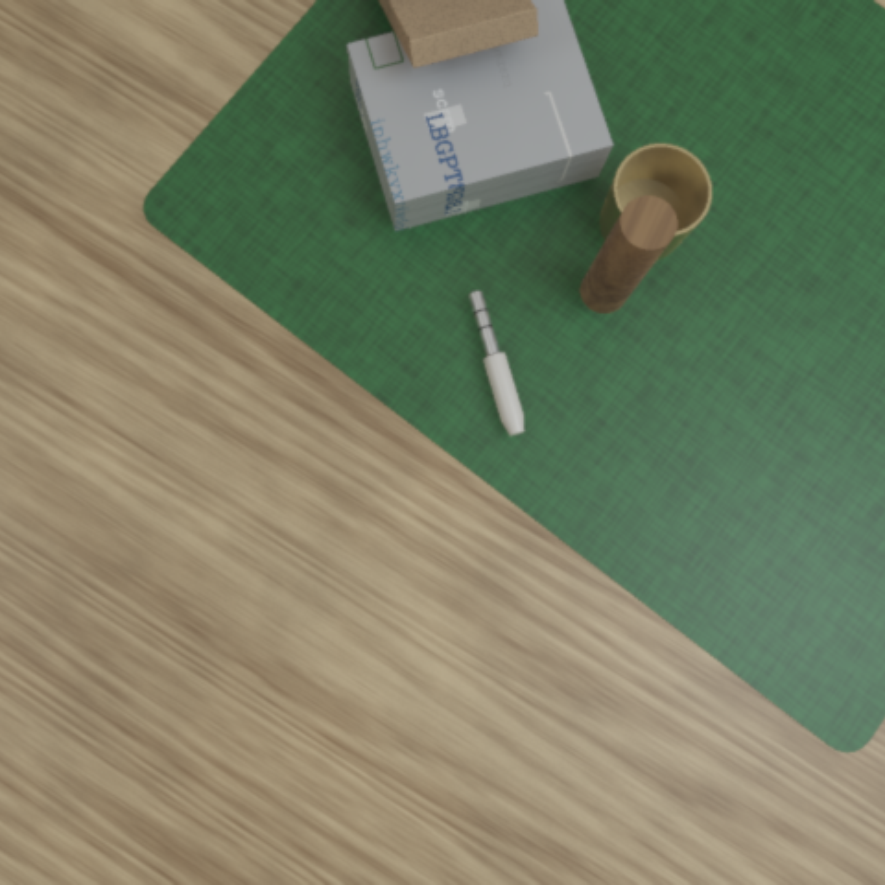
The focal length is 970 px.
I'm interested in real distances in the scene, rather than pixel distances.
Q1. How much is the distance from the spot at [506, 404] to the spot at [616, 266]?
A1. About 7 cm.

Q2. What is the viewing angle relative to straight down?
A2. About 10 deg.

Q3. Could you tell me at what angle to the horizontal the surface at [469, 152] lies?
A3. About 0 deg.

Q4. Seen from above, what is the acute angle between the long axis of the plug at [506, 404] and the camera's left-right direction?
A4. About 74 deg.

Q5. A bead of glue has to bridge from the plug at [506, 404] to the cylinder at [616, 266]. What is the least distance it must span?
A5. About 4 cm.

